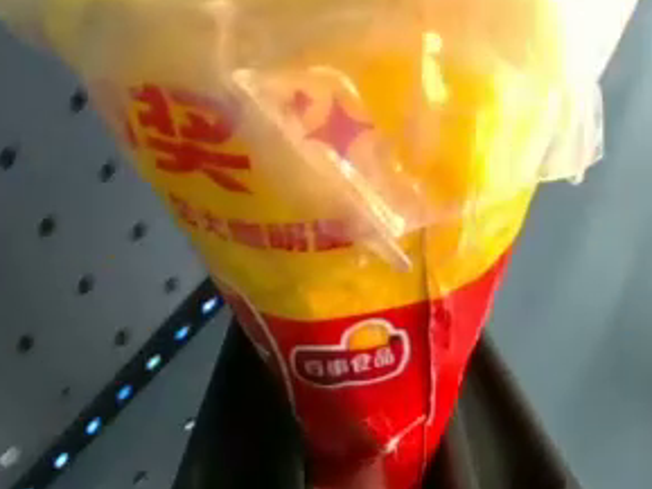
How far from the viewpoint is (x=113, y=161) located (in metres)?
0.206

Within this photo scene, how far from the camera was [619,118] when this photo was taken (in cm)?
40.8

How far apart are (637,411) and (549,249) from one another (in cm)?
9.3

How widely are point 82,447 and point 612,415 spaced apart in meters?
0.190

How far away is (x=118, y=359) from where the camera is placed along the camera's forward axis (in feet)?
0.752

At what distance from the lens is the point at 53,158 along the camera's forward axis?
0.619ft

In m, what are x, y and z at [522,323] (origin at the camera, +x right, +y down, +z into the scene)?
(0.083, 0.034, 0.317)

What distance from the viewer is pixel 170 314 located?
0.241 meters

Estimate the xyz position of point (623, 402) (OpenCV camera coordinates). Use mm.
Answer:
(112, 60, 280)

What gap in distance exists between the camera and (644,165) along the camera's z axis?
37.7 cm

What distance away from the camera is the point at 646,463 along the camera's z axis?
26.1cm

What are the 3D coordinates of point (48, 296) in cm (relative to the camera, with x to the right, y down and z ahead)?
(-7.6, 1.4, 20.1)

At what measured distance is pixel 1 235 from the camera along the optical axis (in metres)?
0.183

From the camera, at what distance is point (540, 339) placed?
309 mm
